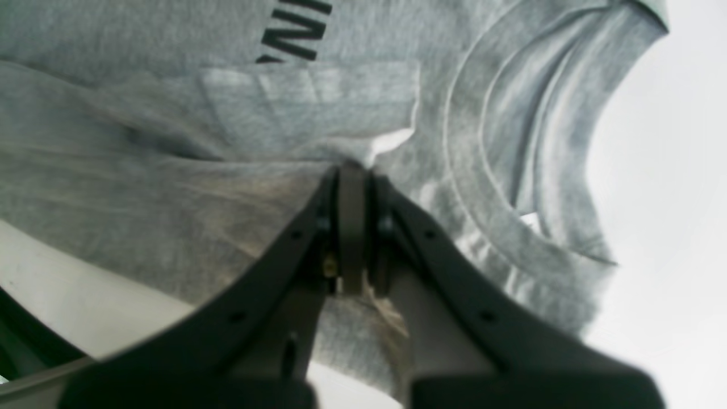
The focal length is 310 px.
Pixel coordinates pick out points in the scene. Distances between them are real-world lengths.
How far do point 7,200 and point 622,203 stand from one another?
29.4 centimetres

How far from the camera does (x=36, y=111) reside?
0.440 feet

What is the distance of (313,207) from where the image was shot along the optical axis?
97 mm

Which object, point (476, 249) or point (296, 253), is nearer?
point (296, 253)

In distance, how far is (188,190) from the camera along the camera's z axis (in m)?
0.13

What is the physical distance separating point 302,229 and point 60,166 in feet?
0.41

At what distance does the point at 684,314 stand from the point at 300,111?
0.22 meters

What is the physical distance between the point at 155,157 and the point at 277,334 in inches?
4.49

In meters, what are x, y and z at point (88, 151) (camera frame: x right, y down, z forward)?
(-0.121, -0.024, 0.136)

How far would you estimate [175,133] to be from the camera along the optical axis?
5.25 inches

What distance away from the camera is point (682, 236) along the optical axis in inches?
6.46

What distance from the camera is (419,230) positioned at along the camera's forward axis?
3.38 inches

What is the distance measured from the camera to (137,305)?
0.14 m

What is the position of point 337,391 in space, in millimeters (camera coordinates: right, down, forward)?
(-11, 84, 140)

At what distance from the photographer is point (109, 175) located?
0.13 metres

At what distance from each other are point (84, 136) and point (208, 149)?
2.25 inches

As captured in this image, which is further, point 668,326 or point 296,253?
point 668,326

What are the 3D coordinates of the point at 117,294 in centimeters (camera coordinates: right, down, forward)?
(-11.1, 4.1, 14.0)

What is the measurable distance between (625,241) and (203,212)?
0.691 ft

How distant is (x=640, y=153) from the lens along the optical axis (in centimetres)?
17.0
